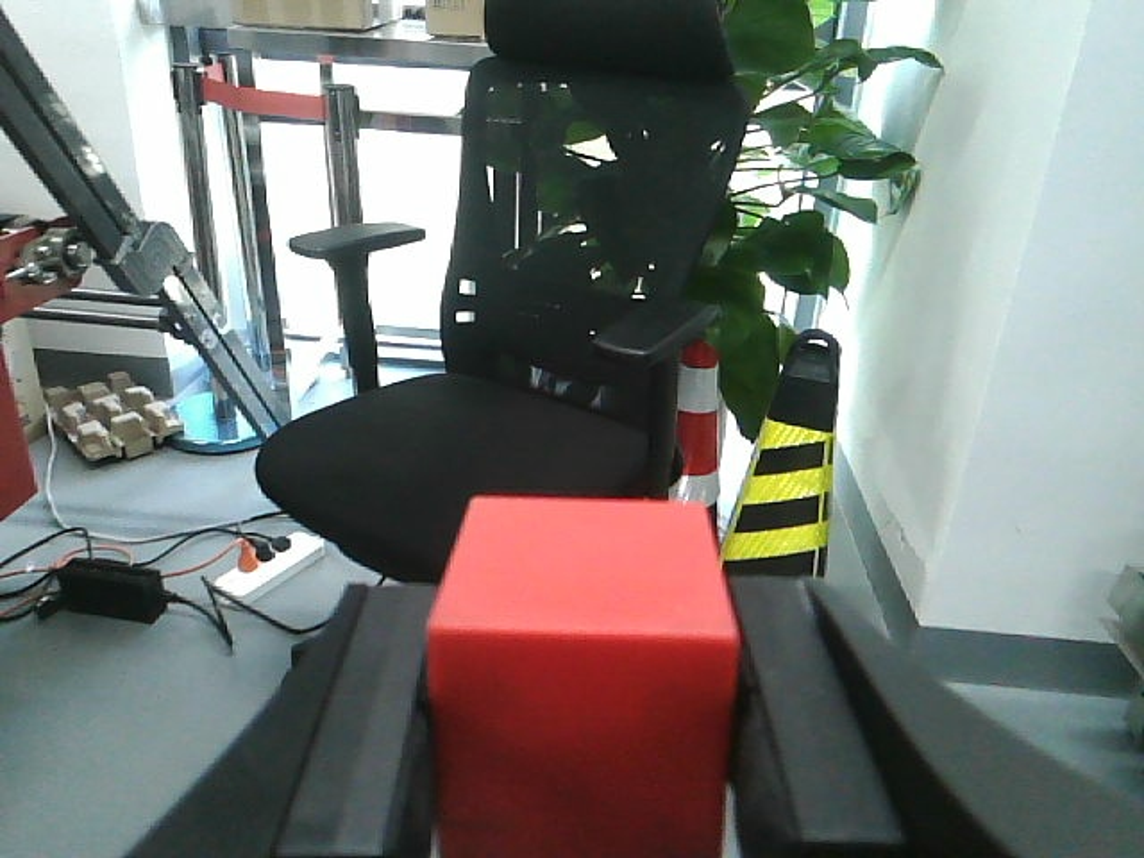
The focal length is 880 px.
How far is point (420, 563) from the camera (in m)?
1.03
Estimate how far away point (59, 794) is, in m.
1.25
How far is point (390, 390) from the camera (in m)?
1.44
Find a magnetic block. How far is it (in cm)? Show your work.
Location: (585, 635)
Edges: (428, 677), (735, 677)
Apparent span = 735 − 428 = 307 px
Actual span ≈ 3.2 cm
Depth = focal length × actual span / apparent span = 880 × 3.2 / 307 = 9.2 cm
